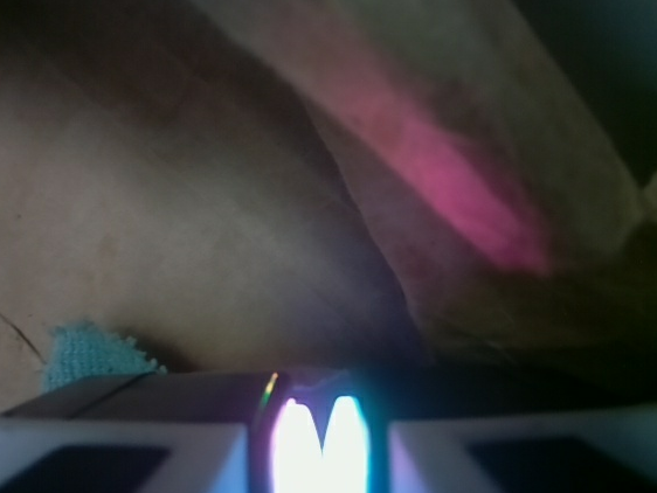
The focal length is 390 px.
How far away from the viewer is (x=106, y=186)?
0.308ft

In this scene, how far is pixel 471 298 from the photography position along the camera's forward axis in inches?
3.78

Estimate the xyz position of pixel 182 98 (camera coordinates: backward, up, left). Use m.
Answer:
(-0.094, 0.037, 0.036)

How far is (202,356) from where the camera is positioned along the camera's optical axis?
0.319ft

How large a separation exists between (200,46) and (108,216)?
49mm

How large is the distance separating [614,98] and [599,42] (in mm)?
15

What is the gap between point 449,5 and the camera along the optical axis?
0.094 meters

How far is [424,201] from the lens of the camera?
9.5cm

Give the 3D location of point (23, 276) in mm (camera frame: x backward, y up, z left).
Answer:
(-93, -8, 80)

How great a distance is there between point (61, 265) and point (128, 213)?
2.3 centimetres

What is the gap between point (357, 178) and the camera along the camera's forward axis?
0.096m

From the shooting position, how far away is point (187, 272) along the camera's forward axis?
9.7cm

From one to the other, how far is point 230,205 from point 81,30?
59 mm

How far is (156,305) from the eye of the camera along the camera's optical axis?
0.096 meters

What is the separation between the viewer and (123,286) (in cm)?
9.5

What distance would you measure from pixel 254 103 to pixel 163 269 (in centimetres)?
4.8

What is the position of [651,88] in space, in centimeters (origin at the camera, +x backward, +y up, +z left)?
(-9.8, 4.2, -8.6)

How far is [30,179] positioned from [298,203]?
0.069m
